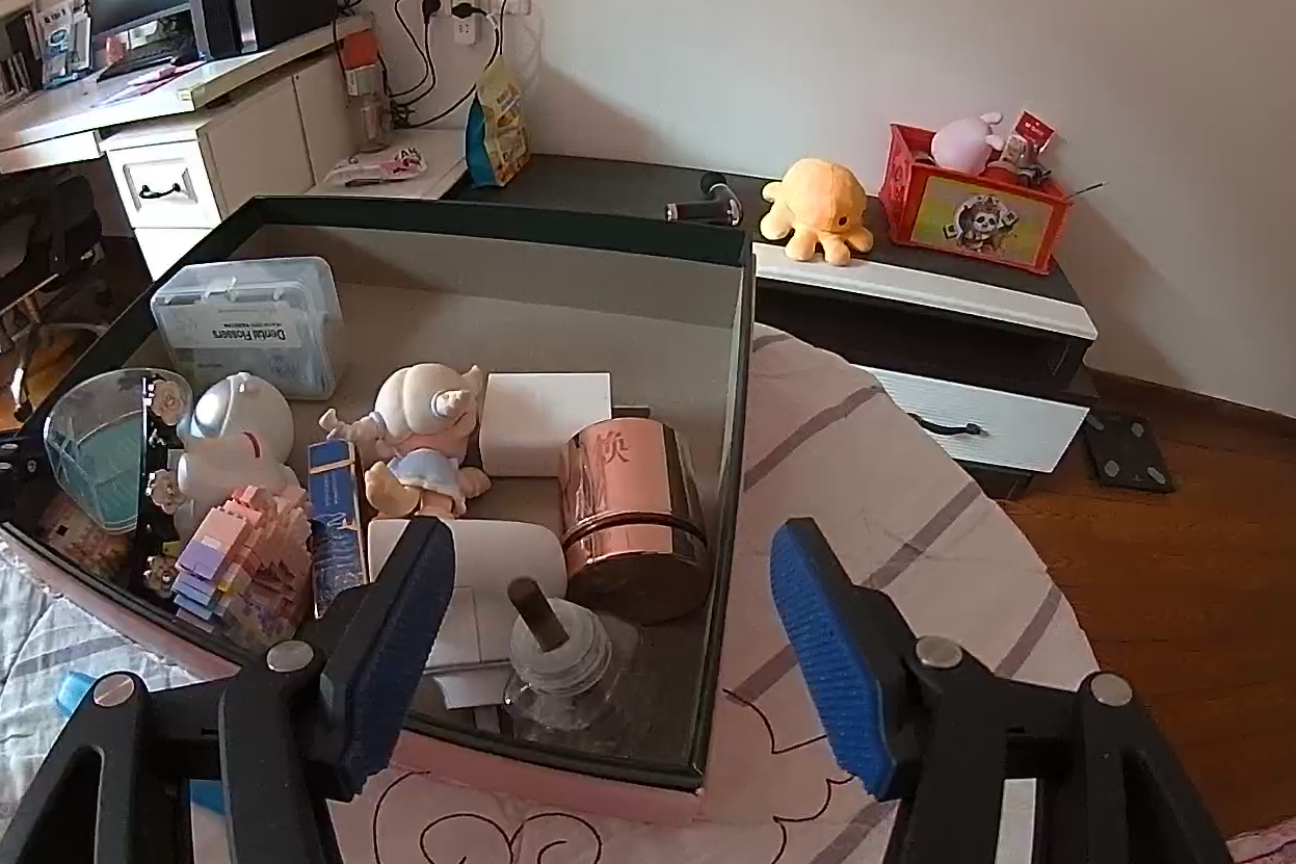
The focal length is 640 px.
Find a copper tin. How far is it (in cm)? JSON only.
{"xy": [634, 538], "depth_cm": 17.3}
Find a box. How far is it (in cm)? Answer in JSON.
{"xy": [993, 218], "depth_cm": 95.6}
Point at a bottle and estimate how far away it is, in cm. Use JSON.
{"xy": [577, 687], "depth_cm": 14.7}
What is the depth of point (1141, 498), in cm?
106.2
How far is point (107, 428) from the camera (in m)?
0.186
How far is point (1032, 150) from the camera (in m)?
0.991
